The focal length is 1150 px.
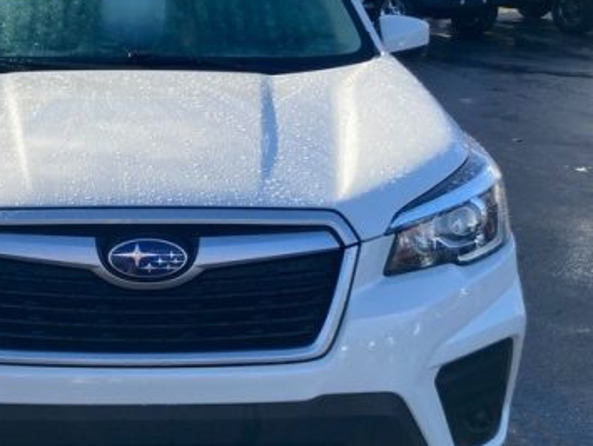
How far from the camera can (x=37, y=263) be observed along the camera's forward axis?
2.73m

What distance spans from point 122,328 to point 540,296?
11.0 feet

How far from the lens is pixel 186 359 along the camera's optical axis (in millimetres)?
2776

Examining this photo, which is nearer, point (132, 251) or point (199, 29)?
point (132, 251)

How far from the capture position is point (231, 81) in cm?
367

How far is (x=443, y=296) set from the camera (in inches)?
117

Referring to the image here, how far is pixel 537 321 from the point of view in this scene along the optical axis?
5370mm

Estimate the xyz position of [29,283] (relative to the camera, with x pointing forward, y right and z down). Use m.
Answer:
(2.74, -0.65, 0.15)

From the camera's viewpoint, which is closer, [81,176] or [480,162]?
[81,176]

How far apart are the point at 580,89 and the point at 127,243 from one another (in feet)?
35.0

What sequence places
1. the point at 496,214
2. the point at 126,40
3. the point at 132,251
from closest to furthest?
the point at 132,251
the point at 496,214
the point at 126,40

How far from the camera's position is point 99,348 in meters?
2.77

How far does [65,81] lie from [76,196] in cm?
90

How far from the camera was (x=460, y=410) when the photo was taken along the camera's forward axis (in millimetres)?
3032

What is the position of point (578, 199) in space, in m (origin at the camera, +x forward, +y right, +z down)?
(7.72, 1.82, -0.16)

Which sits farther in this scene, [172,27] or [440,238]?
[172,27]

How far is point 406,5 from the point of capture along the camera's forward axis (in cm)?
1706

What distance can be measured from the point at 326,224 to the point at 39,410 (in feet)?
2.71

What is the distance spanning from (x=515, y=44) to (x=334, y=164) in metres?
14.5

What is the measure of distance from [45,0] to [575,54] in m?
12.8

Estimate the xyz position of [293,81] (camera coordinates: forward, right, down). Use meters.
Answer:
(3.73, -0.01, -0.46)

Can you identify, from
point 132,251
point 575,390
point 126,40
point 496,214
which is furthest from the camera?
point 575,390

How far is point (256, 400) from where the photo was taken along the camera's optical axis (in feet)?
9.05
